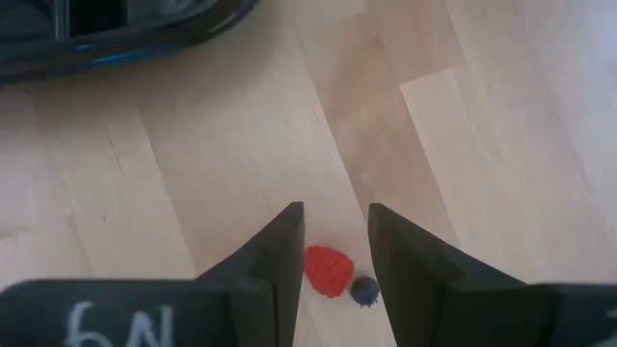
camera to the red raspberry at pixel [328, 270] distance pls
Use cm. around 16 cm
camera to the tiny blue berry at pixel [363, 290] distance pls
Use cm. around 16 cm
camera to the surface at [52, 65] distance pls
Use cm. around 12 cm
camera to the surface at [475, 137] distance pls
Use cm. around 19 cm
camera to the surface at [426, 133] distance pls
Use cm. around 18 cm
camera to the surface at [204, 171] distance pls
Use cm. around 17 cm
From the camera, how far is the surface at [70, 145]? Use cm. around 16 cm
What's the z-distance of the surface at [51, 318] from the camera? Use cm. around 4 cm
